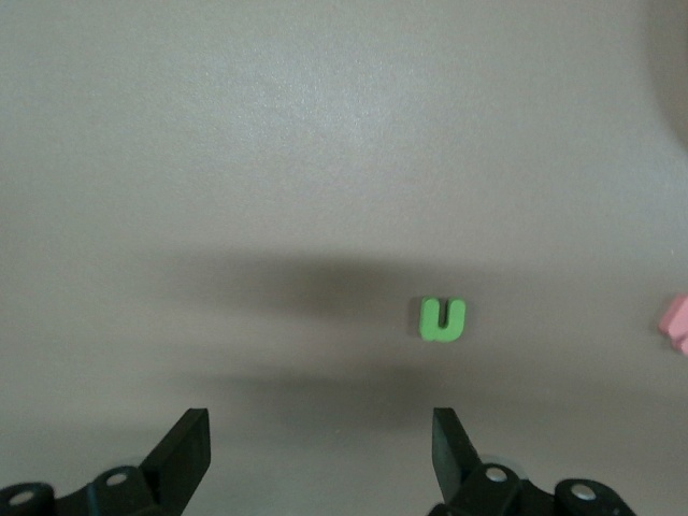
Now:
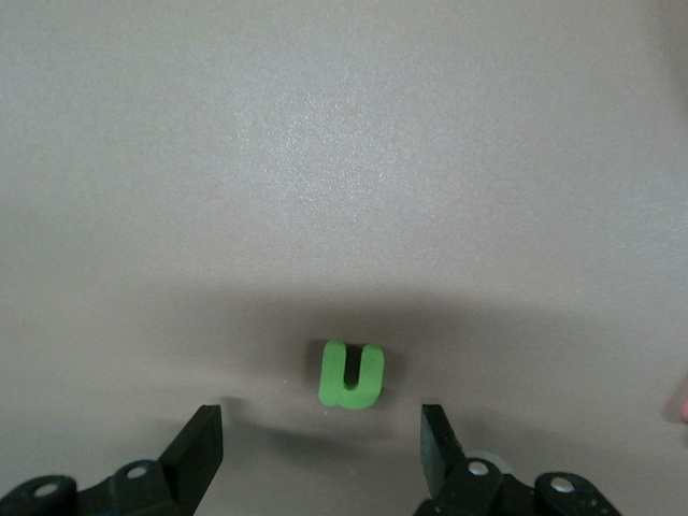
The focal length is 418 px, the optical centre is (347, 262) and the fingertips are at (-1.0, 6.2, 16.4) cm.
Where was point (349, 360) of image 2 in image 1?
[440, 309]
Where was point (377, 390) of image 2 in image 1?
[461, 328]
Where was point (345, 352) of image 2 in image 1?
[438, 303]
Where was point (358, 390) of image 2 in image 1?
[448, 329]
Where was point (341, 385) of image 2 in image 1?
[436, 326]
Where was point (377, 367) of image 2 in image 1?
[461, 312]
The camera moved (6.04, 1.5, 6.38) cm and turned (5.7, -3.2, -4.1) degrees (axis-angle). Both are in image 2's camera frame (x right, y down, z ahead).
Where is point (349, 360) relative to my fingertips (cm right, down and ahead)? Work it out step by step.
Same point in image 1: (440, 309)
Lens distortion: small
Corrected for the turn = (440, 309) rotated by (-5.7, 3.2, 4.1) degrees = (461, 360)
Shift in x = 461 - 349 = 112 px
Pixels from centre = 461 - 347 = 114 px
Depth = (focal length * move right - pixels from centre * move ahead) / shift = (418 * 6.04 - 114 * 6.38) / 112 = (2524.72 - 727.32) / 112 = 1797.4 / 112 = 16.0 cm
Right of the camera = (x - centre x) * depth / focal length = (349 - 347) * 16.0 / 418 = 0.1 cm
Down from the camera = (y - centre y) * depth / focal length = (360 - 262) * 16.0 / 418 = 3.8 cm
Offset = (right, down, depth) - fingertips = (0.1, 3.8, 16.0) - (-1.0, 6.2, 16.4) = (1.1, -2.4, -0.4) cm
Between the fingers? no
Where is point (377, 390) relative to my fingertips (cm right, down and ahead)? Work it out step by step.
Same point in image 1: (461, 328)
Lens distortion: small
Corrected for the turn = (461, 328) rotated by (-5.7, 3.2, 4.1) degrees = (483, 382)
Shift in x = 483 - 377 = 106 px
Pixels from centre = 483 - 347 = 136 px
Depth = (focal length * move right - pixels from centre * move ahead) / shift = (418 * 6.04 - 136 * 6.38) / 106 = (2524.72 - 867.68) / 106 = 1657.04 / 106 = 15.6 cm
Right of the camera = (x - centre x) * depth / focal length = (377 - 347) * 15.6 / 418 = 1.1 cm
Down from the camera = (y - centre y) * depth / focal length = (390 - 262) * 15.6 / 418 = 4.8 cm
Offset = (right, down, depth) - fingertips = (1.1, 4.8, 15.6) - (-1.0, 6.2, 16.4) = (2.1, -1.4, -0.8) cm
Between the fingers? maybe
